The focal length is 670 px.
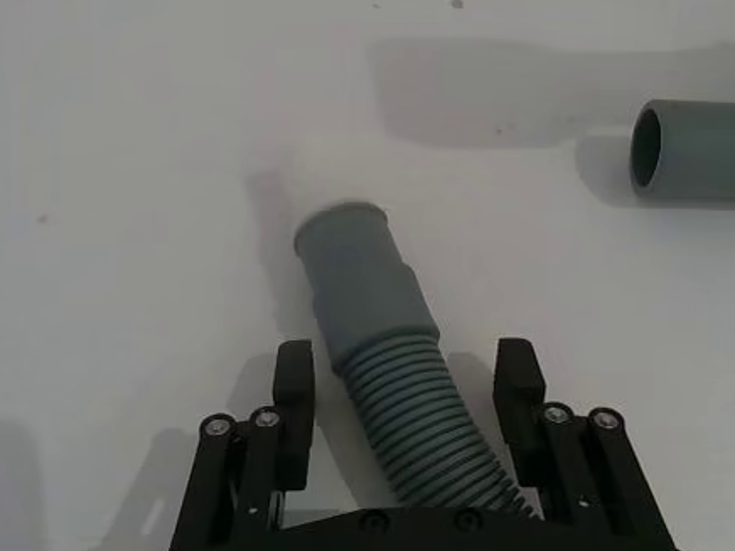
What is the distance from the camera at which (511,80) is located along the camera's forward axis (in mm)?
189

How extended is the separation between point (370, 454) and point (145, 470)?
4.5 cm

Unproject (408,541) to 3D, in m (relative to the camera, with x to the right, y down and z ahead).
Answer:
(0.006, 0.039, 0.096)

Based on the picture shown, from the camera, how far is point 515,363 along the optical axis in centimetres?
14.3

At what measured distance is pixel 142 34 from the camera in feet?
0.61

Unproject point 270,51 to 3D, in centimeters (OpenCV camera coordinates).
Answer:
(-2.7, -6.2, 18.6)

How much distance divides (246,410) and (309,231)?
44 mm

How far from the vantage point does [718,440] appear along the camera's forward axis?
144 millimetres

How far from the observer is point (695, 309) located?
159mm

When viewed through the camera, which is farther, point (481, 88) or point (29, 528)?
point (481, 88)

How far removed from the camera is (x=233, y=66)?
18.3 centimetres

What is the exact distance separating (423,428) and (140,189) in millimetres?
88

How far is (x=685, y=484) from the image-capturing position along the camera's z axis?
0.452ft

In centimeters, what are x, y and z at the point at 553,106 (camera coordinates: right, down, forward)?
(5.2, -4.7, 18.6)

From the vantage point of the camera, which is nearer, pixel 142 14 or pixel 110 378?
pixel 110 378

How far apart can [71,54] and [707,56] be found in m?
0.19

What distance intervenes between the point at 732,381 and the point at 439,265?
7.3cm

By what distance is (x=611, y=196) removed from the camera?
6.77 inches

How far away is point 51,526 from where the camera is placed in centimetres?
12.3

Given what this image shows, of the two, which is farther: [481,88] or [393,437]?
[481,88]

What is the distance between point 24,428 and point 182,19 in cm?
11.9
